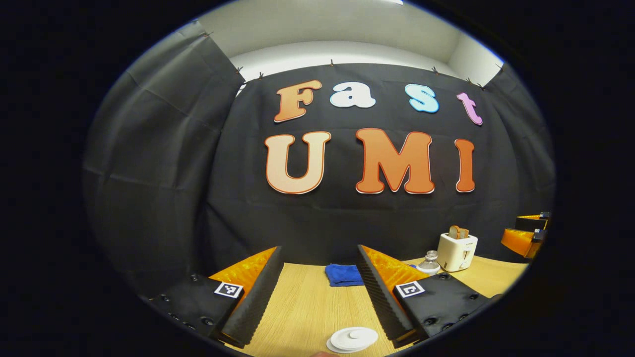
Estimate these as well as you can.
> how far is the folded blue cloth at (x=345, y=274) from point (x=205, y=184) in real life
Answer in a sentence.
The direct distance between point (x=205, y=184) and the folded blue cloth at (x=345, y=274) works out to 80.0 cm.
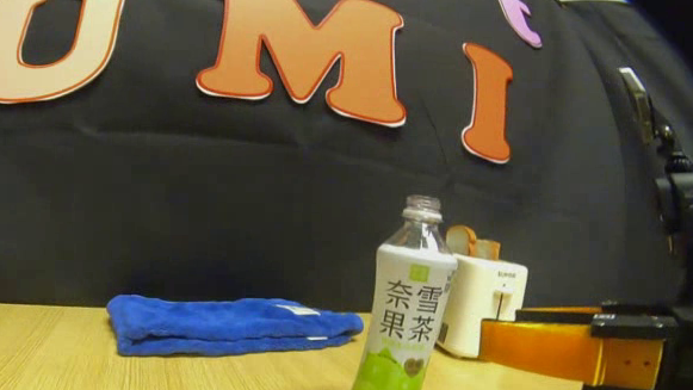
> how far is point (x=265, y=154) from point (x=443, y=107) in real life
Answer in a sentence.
The direct distance between point (x=443, y=107) and point (x=265, y=154) works out to 37.0 cm.
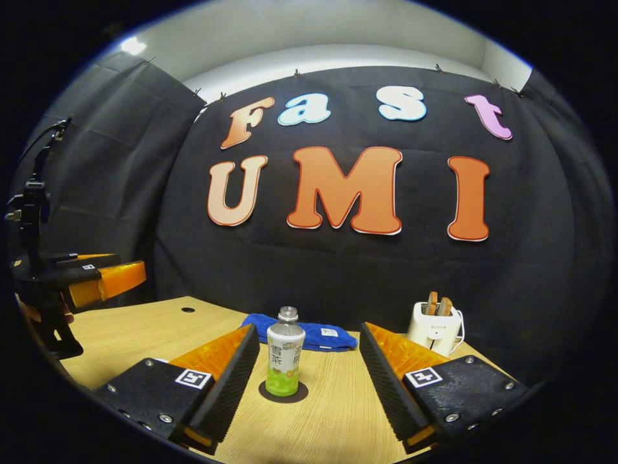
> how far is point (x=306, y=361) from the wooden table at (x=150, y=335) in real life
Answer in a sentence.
The direct distance between the wooden table at (x=150, y=335) and point (x=306, y=361) works out to 41.4 cm.
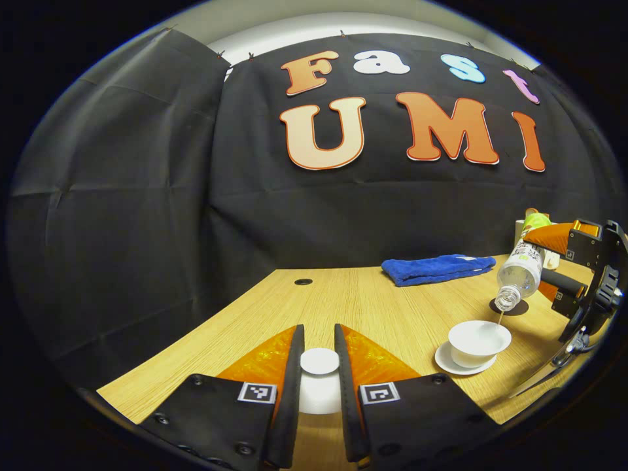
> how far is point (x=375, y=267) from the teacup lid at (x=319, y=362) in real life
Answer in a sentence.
The direct distance between the teacup lid at (x=319, y=362) and point (x=375, y=267) works out to 67.8 cm.
